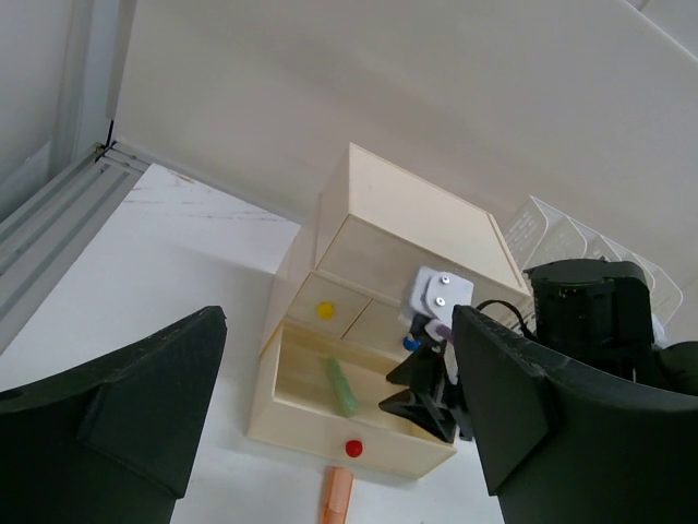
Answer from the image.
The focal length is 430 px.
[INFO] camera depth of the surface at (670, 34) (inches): 24.7
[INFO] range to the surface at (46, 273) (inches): 18.9
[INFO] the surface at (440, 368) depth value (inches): 12.9
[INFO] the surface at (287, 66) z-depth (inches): 25.5
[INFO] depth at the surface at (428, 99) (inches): 26.8
